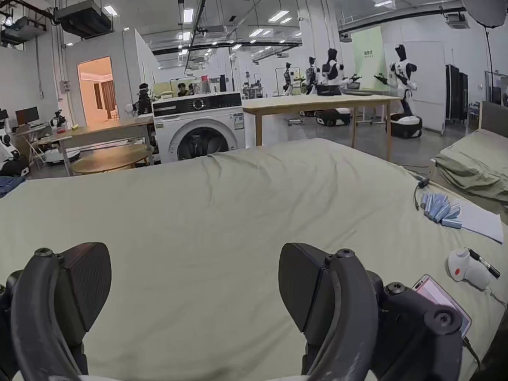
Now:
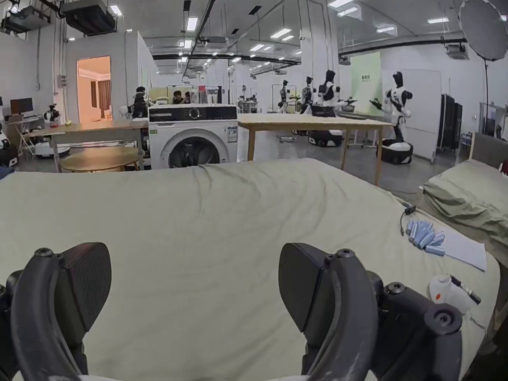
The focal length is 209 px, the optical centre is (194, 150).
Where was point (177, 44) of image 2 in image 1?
[176, 37]
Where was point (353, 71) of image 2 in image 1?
[355, 48]
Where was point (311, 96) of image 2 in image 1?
[316, 76]
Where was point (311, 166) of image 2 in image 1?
[321, 146]
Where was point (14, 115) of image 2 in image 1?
[21, 125]
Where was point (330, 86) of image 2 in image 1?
[333, 64]
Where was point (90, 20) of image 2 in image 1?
[85, 23]
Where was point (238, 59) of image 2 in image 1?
[239, 46]
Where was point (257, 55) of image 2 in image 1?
[257, 41]
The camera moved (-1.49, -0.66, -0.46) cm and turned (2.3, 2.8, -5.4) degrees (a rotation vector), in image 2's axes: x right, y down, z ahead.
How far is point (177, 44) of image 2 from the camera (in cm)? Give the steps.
Same point in image 1: (176, 37)
Lens distortion: too large to triangulate
Depth ≈ 771.3 cm
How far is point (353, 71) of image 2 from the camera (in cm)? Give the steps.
Same point in image 1: (355, 48)
Lens distortion: too large to triangulate
Depth ≈ 391.5 cm
